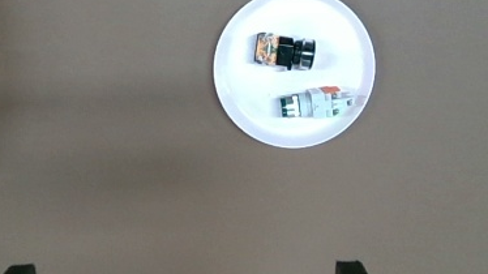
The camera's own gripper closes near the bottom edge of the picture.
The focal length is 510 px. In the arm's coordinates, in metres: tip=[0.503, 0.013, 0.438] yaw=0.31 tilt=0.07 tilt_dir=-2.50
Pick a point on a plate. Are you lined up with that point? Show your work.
Plate: at (249, 86)
Spot straight below the gripper: (230, 87)
Error right in the picture ≈ 0.023 m
Error up in the picture ≈ 0.000 m
Picture right, in the arm's axes = (cos(yaw), sin(yaw)) = (cos(0.31), sin(0.31)) = (0.952, 0.305)
Picture up, in the arm's axes = (-sin(yaw), cos(yaw)) = (-0.305, 0.952)
Move = error right * picture right + error up * picture up = 0.023 * (0.952, 0.305) + 0.000 * (-0.305, 0.952) = (0.022, 0.007) m
New position = tip + move = (0.503, 0.013) + (0.022, 0.007) = (0.525, 0.020) m
Length of the move = sqrt(0.022^2 + 0.007^2) = 0.023 m
Lined up (within 0.02 m)? 0.023 >= 0.02, so no
